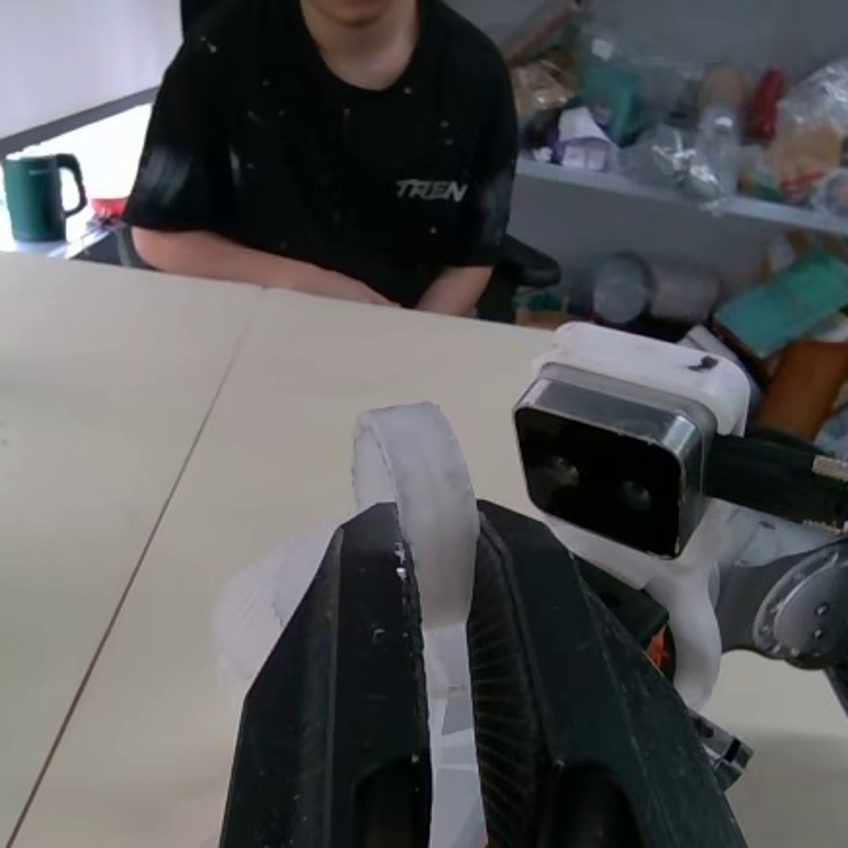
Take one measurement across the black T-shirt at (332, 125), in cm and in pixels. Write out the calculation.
Physical span: about 42.2 cm
Edges: (167, 77), (512, 179)
Span in the image = sqrt((512 - 167)^2 + (179 - 77)^2) = 360 px
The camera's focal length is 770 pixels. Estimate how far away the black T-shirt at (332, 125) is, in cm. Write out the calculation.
Depth = focal length * physical span / span in the image = 770 * 42.2 / 360 = 90.3 cm
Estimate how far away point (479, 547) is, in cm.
8.9
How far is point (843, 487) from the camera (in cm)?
14.7
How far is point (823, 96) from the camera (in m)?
1.384
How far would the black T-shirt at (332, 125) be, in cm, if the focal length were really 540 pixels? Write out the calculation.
Depth = focal length * physical span / span in the image = 540 * 42.2 / 360 = 63.3 cm
